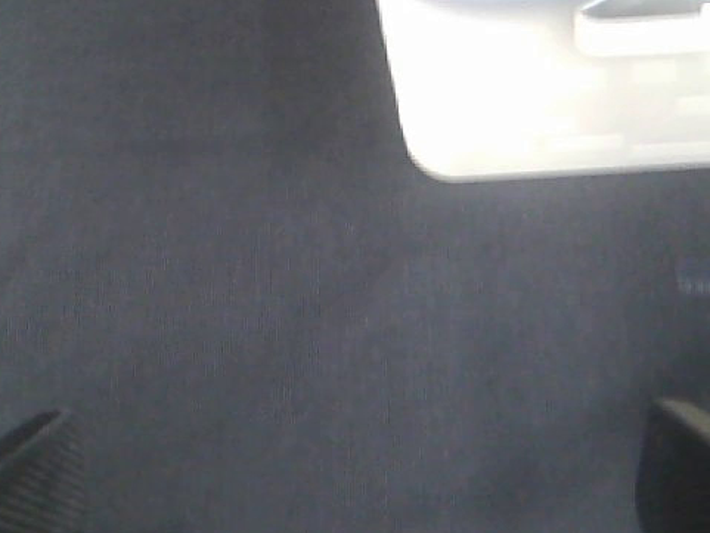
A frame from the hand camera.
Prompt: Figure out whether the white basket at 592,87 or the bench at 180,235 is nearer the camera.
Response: the white basket

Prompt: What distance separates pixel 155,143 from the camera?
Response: 485 millimeters

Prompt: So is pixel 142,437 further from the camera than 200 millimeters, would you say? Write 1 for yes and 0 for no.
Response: 1

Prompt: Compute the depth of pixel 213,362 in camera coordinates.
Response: 434 millimeters

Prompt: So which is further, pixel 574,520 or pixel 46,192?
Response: pixel 46,192

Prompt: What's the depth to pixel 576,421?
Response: 403 millimeters

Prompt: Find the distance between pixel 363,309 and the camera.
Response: 436 millimeters

